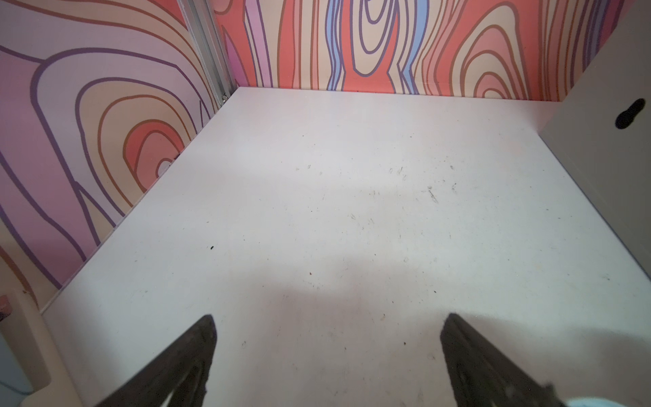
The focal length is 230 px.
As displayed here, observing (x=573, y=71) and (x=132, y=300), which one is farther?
(x=573, y=71)

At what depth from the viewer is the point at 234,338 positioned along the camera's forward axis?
6.31 inches

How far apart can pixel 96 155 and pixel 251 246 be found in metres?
0.220

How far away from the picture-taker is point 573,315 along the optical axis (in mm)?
160

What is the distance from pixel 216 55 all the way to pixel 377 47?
0.278 m

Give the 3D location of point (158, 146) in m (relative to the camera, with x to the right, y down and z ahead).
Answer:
(-0.249, -0.073, 0.334)

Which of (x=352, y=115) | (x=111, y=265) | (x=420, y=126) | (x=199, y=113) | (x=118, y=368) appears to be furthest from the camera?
(x=199, y=113)

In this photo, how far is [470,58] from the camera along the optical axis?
35.9 cm

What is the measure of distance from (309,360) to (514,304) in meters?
0.153

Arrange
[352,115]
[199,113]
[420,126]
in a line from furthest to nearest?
[199,113] > [352,115] > [420,126]

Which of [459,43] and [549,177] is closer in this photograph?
[549,177]

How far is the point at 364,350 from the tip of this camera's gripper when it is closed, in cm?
7.7

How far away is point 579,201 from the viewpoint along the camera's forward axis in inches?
8.78

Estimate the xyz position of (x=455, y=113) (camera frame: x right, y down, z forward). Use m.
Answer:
(0.186, -0.118, 0.332)

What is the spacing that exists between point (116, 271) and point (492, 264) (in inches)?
12.50

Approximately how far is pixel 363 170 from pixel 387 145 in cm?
5.5

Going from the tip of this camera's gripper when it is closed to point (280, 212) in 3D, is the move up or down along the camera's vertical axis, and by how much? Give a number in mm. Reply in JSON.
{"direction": "up", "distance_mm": 39}

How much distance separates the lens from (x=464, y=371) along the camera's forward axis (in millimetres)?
81

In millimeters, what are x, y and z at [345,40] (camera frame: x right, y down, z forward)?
(29, -243, 373)

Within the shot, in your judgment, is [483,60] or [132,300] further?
[483,60]

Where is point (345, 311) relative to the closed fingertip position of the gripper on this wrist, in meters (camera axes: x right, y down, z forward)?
(0.014, 0.027, 0.074)

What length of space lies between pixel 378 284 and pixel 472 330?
0.102m

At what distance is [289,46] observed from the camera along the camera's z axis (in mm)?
393

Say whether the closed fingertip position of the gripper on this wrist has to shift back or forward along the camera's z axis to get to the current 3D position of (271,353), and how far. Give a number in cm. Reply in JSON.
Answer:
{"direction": "forward", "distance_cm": 6.0}

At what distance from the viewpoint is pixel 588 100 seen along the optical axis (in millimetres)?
232

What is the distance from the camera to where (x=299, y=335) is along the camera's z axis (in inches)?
6.29

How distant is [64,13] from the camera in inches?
8.69
